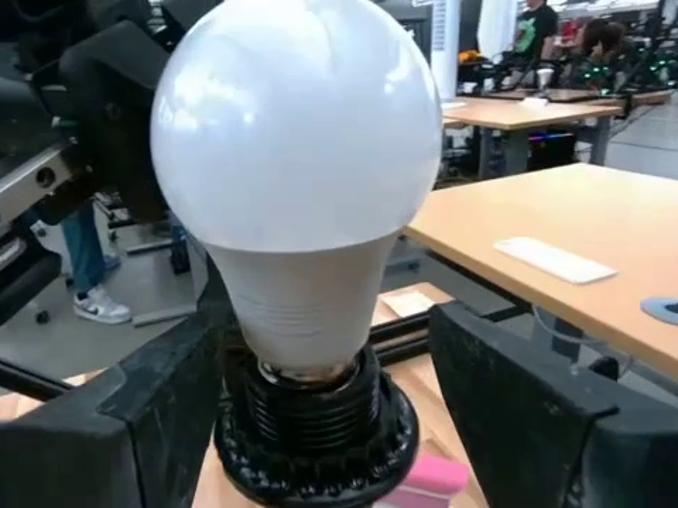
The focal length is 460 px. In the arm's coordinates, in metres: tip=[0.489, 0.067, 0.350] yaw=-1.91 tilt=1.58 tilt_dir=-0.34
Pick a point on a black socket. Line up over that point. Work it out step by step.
Black socket: pixel (311, 409)
Going straight down, the gripper lands at: (337, 378)
Gap right in the image ≈ -0.007 m
Gap up in the image ≈ -0.006 m
Image right, in the arm's axes = (cos(yaw), sin(yaw)) = (cos(-1.91), sin(-1.91)) = (-0.333, -0.943)
Image up, in the arm's axes = (-sin(yaw), cos(yaw)) = (0.943, -0.333)
Move = gap right × image right + gap up × image up = -0.007 × (-0.333, -0.943) + (-0.006) × (0.943, -0.333) = (-0.003, 0.009) m
Goal = tip + move = (0.489, 0.067) + (-0.003, 0.009) = (0.486, 0.076) m
Length of the move = √((-0.003)² + 0.009²) = 0.009 m
Lined up to begin with (within 0.02 m)? 0.009 < 0.02, so yes
